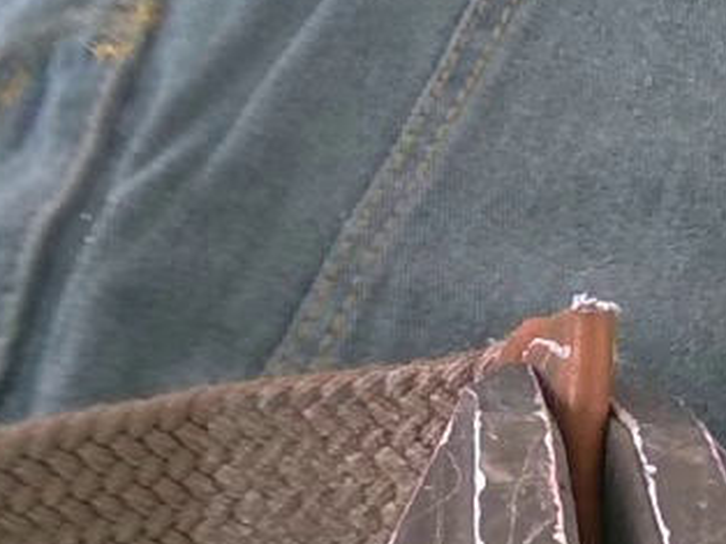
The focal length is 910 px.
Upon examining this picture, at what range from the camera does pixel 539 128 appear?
0.582 feet

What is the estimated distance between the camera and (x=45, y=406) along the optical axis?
193mm

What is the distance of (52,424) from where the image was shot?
0.146 m

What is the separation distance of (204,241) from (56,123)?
0.193 feet

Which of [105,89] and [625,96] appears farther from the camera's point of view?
[105,89]

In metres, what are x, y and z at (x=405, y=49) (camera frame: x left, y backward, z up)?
(-0.010, -0.198, 0.047)

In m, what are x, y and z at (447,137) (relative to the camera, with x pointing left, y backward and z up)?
(-0.018, -0.185, 0.027)

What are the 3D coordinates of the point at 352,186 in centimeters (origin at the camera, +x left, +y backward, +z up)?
(0.1, -18.8, 1.7)

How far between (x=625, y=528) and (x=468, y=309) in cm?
9.7

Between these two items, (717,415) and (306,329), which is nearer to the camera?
(717,415)

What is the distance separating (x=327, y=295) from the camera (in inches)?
7.15

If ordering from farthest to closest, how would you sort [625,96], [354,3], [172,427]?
[354,3] > [625,96] > [172,427]

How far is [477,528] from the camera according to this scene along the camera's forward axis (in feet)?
0.219

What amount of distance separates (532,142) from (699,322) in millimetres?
51

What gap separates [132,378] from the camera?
18.9cm

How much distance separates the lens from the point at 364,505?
12.9 cm

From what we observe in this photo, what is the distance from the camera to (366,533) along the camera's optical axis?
12.8 cm

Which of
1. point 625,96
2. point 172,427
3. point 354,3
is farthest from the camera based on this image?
point 354,3

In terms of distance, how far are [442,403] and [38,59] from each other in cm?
16.7

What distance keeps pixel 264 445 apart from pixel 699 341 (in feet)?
0.237

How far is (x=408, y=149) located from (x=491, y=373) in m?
0.103

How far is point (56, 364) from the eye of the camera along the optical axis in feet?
0.640
